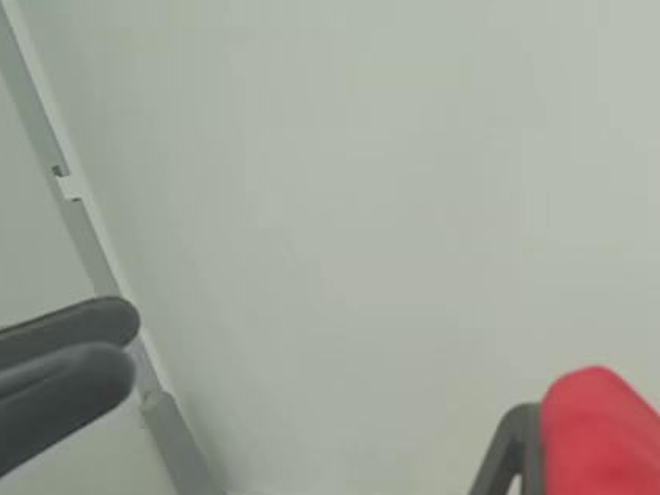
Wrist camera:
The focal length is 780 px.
Estimate the camera's range to pixel 302,66. In m, please.
about 0.688m
Please report the distance between the lens and pixel 522,157. In m, please.
about 0.597m
Distance from pixel 302,66 to pixel 522,157 (m)?
about 0.207m
Please report the distance between the lens and pixel 266,173. In m, please.
about 0.763m
Now find how far pixel 390,420 is from pixel 448,126. In m, please.
about 0.330m
how far past pixel 448,126 is pixel 390,420, depth-wise
In m, please.
about 0.178m
I want the depth gap: how far behind pixel 54,363 is pixel 205,283 (m)?
about 0.715m
